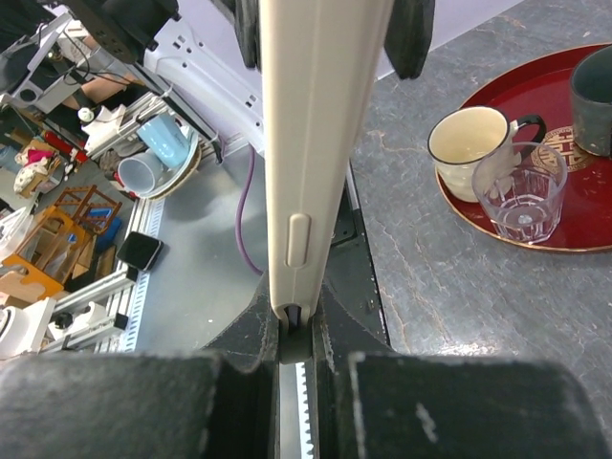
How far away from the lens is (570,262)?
0.388m

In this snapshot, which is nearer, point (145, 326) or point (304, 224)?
point (304, 224)

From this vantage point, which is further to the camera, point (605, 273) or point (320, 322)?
point (605, 273)

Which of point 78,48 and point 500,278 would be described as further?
point 78,48

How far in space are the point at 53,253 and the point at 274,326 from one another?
2.799 metres

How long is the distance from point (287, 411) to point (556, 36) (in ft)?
2.142

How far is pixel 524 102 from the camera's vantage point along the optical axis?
0.516 metres

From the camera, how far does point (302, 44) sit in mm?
42

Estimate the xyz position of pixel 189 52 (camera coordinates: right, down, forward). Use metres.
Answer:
(-0.135, -0.210, 0.438)

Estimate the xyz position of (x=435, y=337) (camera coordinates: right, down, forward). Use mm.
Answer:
(148, 121, 421)

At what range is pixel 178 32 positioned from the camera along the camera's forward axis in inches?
16.87

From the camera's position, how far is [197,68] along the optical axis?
0.438 m

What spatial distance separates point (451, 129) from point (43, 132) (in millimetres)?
4713

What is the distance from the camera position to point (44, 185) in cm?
382.0

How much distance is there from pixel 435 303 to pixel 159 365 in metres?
0.446

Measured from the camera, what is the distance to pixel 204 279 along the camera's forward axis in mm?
683

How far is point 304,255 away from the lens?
0.076m
